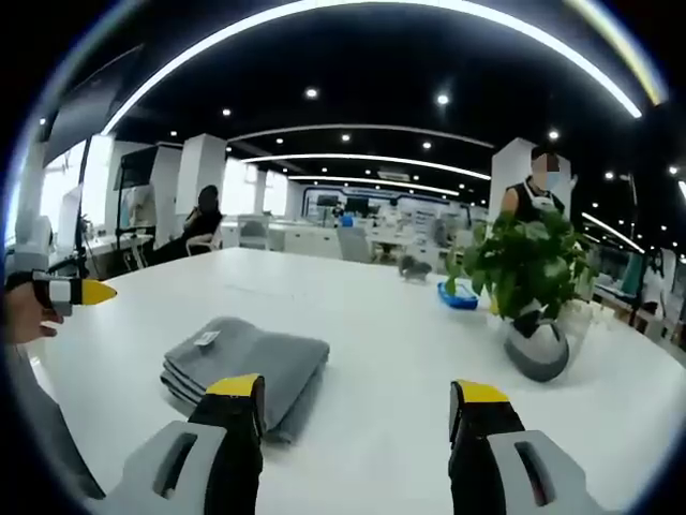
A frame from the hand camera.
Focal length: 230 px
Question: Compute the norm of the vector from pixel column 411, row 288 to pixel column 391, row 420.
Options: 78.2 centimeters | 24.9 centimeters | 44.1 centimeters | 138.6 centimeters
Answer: 44.1 centimeters

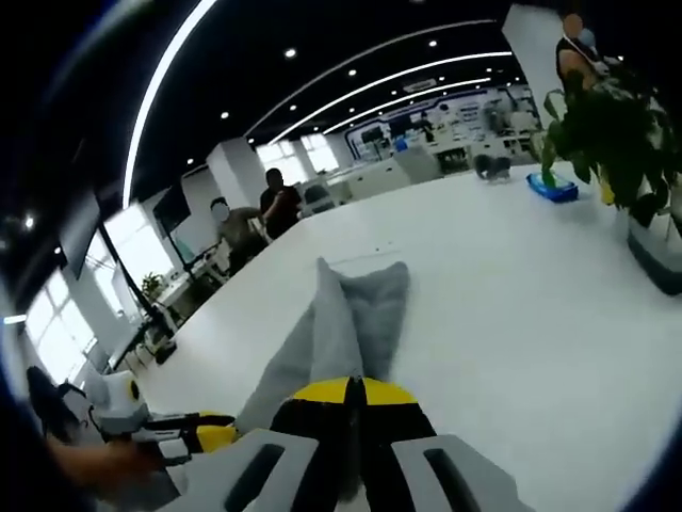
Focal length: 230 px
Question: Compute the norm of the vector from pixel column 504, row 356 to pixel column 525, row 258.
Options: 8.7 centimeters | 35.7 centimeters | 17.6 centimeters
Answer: 17.6 centimeters

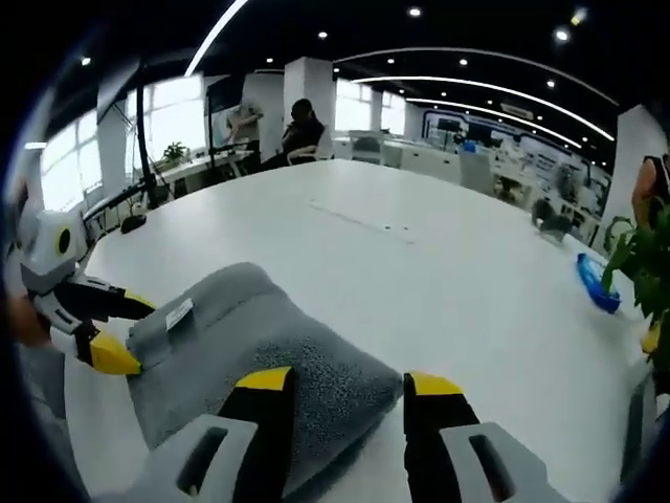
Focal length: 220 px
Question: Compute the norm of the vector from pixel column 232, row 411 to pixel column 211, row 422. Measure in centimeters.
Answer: 1.2 centimeters

